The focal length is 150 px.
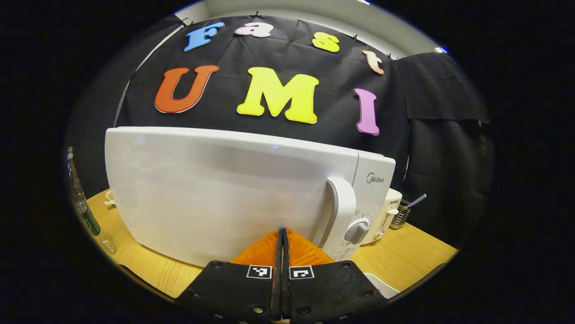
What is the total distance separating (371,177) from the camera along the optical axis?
13.2 centimetres

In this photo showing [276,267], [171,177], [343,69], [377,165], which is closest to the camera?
[276,267]

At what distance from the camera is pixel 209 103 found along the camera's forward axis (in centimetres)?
48.2

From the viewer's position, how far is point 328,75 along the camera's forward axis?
59.5 cm

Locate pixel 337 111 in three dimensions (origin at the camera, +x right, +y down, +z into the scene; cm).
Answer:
(24.6, -28.2, 60.2)

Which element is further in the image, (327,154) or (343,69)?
(343,69)

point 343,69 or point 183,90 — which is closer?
point 183,90

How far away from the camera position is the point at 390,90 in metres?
0.621

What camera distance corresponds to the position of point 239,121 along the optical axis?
0.532 meters

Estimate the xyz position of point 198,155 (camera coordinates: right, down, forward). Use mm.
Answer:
(-69, -8, 99)

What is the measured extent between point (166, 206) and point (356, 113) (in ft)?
2.523

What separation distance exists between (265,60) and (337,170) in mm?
707

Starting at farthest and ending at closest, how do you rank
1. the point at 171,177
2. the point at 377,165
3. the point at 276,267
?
the point at 377,165, the point at 171,177, the point at 276,267

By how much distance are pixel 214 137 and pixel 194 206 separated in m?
0.073

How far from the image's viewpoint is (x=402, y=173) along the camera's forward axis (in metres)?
0.672

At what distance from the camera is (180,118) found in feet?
1.480

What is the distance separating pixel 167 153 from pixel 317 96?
2.171 ft

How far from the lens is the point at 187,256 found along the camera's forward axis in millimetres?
118

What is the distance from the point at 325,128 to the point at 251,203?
580mm

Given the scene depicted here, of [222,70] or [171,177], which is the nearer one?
[171,177]

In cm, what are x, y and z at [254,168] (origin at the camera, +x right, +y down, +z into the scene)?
(-2.4, 0.4, 10.9)

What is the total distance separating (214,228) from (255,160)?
88mm

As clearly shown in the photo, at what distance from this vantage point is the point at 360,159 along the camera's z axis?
12.4cm
